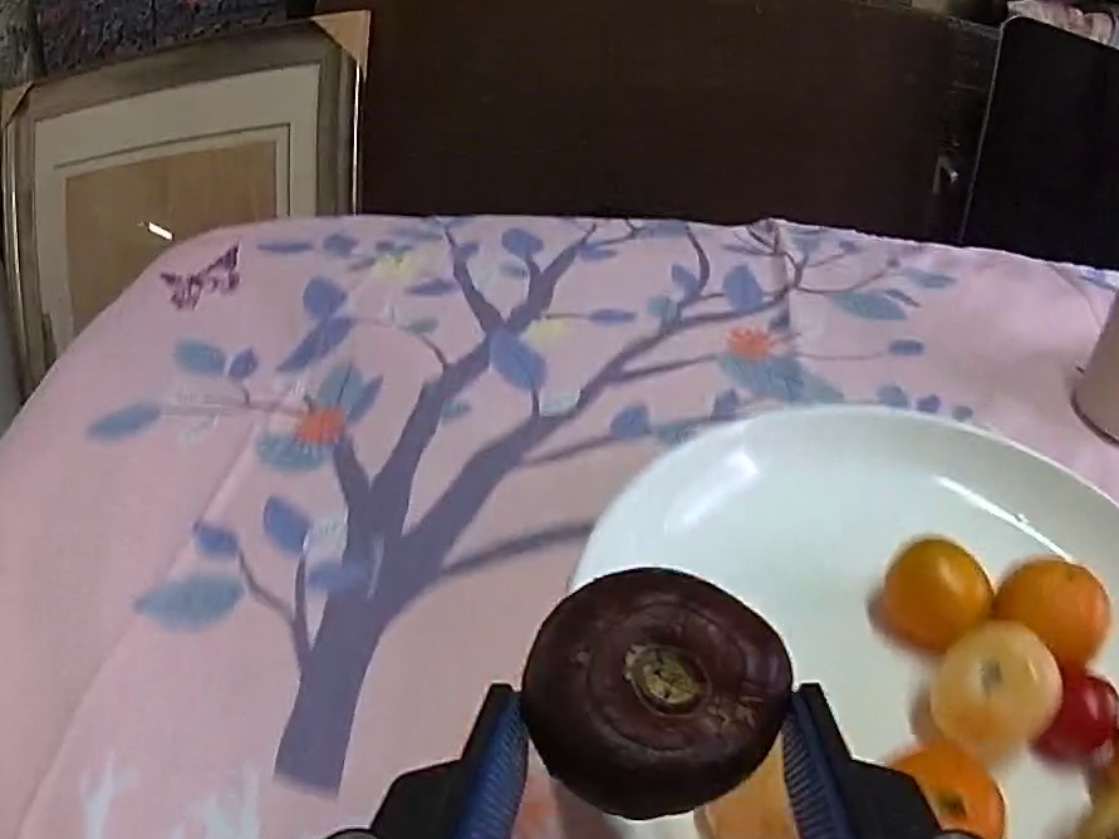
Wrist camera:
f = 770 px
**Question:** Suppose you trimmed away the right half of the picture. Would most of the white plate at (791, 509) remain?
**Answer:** no

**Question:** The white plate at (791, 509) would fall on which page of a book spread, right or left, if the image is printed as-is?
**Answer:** right

